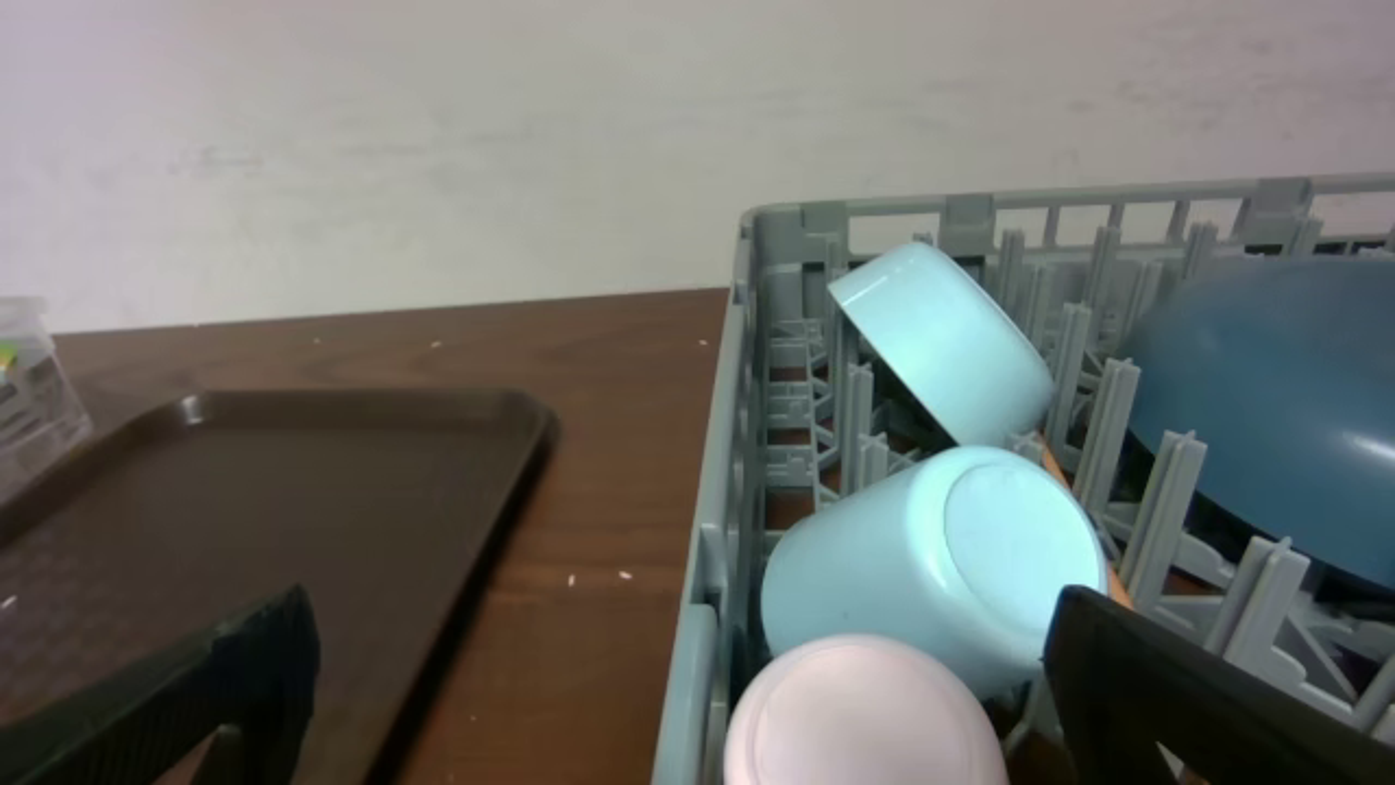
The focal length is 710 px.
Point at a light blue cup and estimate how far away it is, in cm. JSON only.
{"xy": [931, 323], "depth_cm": 29.0}
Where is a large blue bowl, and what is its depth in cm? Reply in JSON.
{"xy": [1260, 349], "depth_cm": 26.3}
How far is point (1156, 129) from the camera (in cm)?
54.1
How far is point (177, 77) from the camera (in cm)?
54.3
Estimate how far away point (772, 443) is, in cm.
40.0
